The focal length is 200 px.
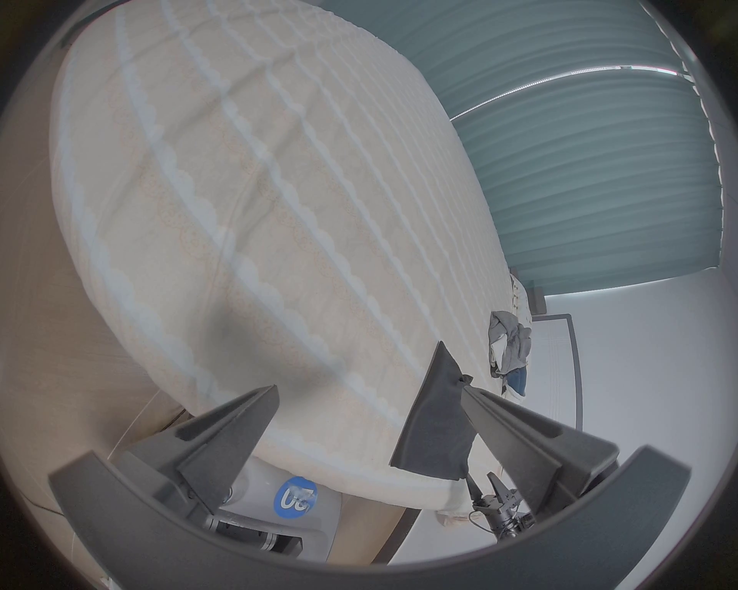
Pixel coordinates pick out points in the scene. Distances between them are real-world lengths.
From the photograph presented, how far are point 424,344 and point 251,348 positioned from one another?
237mm

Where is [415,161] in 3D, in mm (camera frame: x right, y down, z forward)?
(96, -273, 356)

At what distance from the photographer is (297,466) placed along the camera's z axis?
13.7 cm

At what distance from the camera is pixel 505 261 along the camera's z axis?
120.2 centimetres

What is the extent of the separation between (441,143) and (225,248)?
725mm

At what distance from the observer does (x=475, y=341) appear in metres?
0.476

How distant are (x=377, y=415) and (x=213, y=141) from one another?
0.311 meters

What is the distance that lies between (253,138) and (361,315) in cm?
20.3

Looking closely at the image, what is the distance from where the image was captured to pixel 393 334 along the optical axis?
0.240m

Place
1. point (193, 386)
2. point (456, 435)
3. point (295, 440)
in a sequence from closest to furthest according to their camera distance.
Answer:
point (193, 386) < point (295, 440) < point (456, 435)

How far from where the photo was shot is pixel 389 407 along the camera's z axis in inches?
8.72

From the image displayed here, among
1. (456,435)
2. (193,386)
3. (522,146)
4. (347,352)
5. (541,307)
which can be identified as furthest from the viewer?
(541,307)

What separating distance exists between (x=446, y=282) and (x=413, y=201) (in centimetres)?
16.3

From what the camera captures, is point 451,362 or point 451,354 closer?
point 451,362

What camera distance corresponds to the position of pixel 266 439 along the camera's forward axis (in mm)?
126

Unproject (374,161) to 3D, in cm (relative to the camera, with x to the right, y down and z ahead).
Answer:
(0.9, -19.4, 25.6)

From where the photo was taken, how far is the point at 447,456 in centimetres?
29.8

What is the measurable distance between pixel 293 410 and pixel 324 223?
0.170 m

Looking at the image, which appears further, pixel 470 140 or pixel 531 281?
pixel 531 281

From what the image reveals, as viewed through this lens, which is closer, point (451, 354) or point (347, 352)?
point (347, 352)

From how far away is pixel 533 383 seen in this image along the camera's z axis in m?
1.005

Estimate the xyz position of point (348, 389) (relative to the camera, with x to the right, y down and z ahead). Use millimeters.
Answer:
(-19, 92, 183)

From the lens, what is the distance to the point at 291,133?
0.164m
